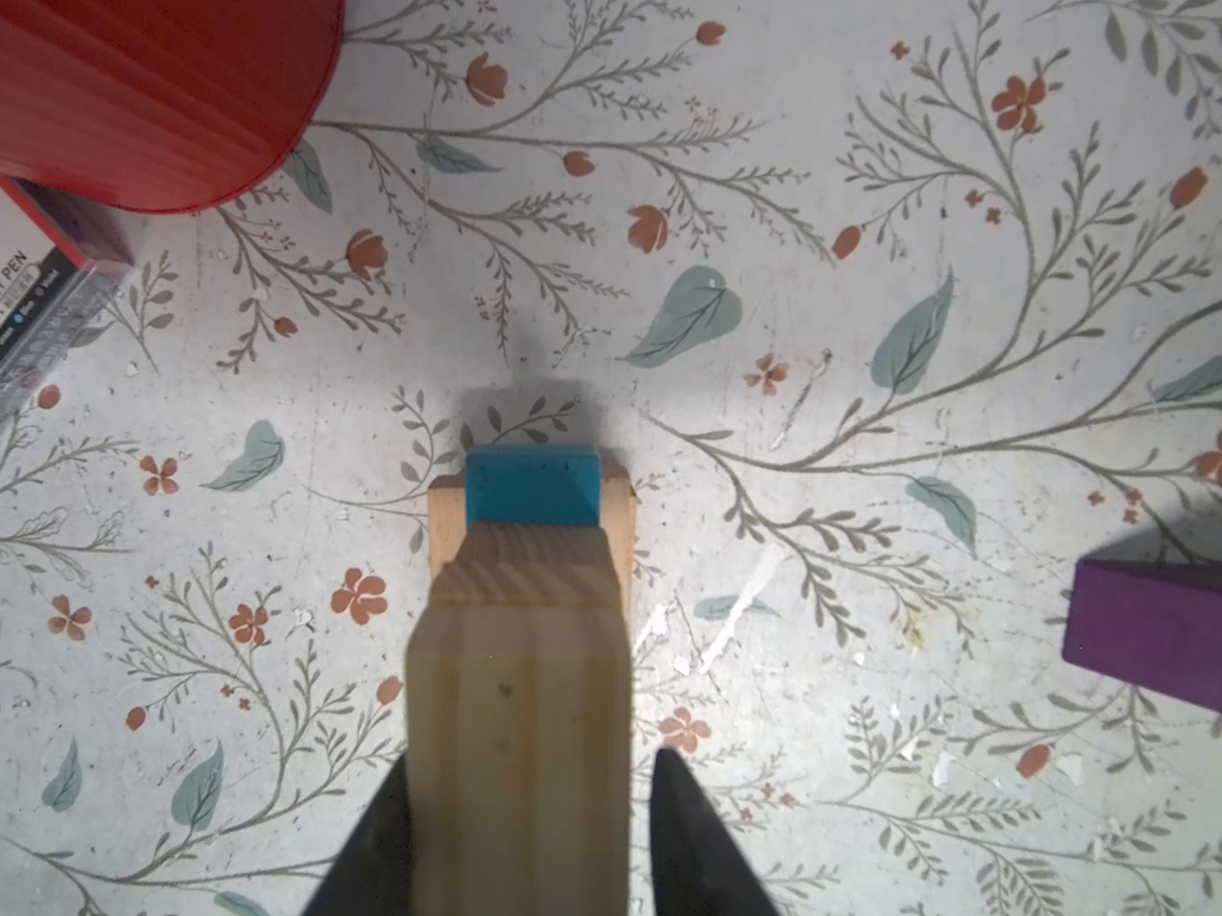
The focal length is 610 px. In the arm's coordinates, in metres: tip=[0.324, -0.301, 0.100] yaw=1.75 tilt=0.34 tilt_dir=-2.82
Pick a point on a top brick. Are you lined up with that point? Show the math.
Top brick: at (515, 694)
Where the gripper would land: (530, 792)
Offset right in the picture ~ -0.001 m
Offset up in the picture ~ 0.024 m
Picture right, in the arm's axes = (cos(yaw), sin(yaw)) = (cos(1.75), sin(1.75)) = (-0.178, 0.984)
Picture up, in the arm's axes = (-sin(yaw), cos(yaw)) = (-0.984, -0.178)
Move = offset right * picture right + offset up * picture up = -0.001 * (-0.178, 0.984) + 0.024 * (-0.984, -0.178) = (-0.023, -0.005) m
Goal = tip + move = (0.324, -0.301) + (-0.023, -0.005) = (0.301, -0.306) m
Length of the move = sqrt((-0.023)**2 + (-0.005)**2) = 0.024 m
Lined up (within 0.02 m)? 0.024 >= 0.02, so no
